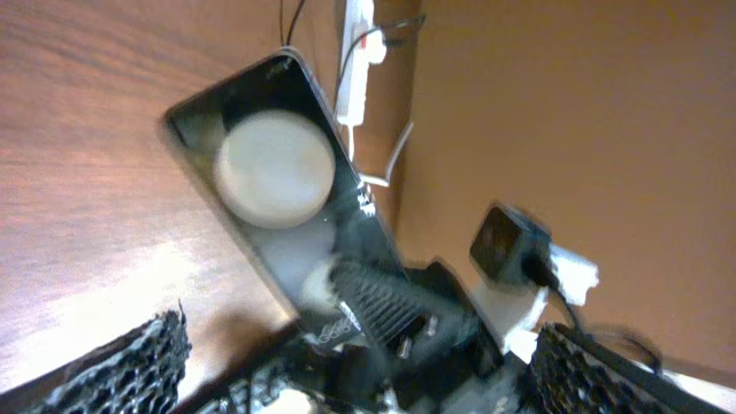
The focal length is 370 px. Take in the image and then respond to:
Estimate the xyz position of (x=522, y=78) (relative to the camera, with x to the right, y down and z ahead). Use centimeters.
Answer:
(35.0, -29.3, 84.6)

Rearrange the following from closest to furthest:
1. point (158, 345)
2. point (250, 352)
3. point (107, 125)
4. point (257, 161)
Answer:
point (158, 345), point (257, 161), point (107, 125), point (250, 352)

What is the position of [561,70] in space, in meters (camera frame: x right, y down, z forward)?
(0.423, -0.300, 0.812)

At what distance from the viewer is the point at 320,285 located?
0.214 m

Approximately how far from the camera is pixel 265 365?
1.585ft

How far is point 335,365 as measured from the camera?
0.513 meters

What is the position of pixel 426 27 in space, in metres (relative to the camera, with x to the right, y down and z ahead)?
(0.144, -0.456, 0.940)

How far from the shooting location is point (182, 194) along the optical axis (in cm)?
35.0

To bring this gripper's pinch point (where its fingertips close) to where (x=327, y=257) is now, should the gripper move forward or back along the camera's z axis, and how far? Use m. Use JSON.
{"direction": "forward", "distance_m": 0.110}

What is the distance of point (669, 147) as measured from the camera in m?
0.744

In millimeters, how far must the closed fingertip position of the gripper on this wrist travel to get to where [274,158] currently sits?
112

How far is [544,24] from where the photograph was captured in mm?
822

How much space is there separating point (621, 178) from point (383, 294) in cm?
78.5

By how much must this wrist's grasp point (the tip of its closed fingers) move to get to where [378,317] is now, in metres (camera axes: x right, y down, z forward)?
(0.007, 0.028, 0.114)

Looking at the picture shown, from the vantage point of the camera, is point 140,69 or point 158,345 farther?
point 140,69

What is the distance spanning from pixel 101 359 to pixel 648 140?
3.091 ft

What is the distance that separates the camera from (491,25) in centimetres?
87.0

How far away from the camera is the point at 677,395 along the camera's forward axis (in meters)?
0.061

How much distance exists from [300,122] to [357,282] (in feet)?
0.292

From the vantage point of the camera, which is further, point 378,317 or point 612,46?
point 612,46

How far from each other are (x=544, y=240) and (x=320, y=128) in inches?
5.65

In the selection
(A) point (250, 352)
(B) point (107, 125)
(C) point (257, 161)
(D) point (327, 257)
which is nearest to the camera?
(C) point (257, 161)

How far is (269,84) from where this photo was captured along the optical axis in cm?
17.2

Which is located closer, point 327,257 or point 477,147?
point 327,257

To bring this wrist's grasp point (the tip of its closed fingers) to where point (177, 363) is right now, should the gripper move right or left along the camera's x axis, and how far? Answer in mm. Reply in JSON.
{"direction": "left", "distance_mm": 46}

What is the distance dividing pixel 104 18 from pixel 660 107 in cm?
91.7

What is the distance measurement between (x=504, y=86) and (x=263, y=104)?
0.814 m
